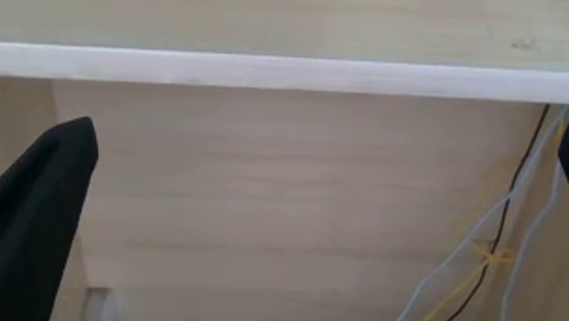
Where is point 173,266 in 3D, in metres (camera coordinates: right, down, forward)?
(-0.200, 0.191, 1.090)

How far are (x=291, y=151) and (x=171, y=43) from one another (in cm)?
62.7

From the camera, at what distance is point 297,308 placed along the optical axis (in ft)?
3.82

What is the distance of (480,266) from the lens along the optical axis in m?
1.07

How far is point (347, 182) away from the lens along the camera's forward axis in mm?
970

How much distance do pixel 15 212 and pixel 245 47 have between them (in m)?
0.22

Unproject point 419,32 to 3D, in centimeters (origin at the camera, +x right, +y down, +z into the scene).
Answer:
(7.6, -7.1, 33.9)

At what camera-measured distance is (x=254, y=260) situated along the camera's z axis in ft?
3.55

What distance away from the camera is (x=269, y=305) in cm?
116.2

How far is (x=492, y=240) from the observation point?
1032mm

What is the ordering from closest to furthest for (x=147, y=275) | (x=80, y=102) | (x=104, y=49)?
(x=104, y=49) → (x=80, y=102) → (x=147, y=275)

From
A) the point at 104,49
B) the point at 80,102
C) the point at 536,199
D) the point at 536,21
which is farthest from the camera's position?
the point at 536,199

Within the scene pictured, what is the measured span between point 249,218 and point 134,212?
18.9 centimetres

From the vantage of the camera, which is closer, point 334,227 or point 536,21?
point 536,21

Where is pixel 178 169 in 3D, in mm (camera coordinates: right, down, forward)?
(-164, 16, 943)

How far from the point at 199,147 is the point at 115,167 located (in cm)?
13.6

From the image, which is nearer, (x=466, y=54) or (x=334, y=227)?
(x=466, y=54)

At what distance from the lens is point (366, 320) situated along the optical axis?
1184 mm

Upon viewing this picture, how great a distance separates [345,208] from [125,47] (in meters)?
0.74

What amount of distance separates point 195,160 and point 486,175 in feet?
1.50

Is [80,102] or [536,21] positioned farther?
[80,102]

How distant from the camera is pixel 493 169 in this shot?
954 millimetres

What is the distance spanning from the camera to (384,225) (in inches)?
40.47
